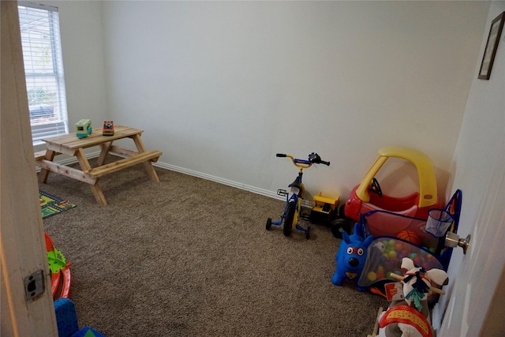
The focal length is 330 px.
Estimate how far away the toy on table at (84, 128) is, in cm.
308.4
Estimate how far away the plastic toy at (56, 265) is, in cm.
188.0
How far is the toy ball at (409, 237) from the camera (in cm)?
226.6
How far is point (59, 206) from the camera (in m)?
2.829
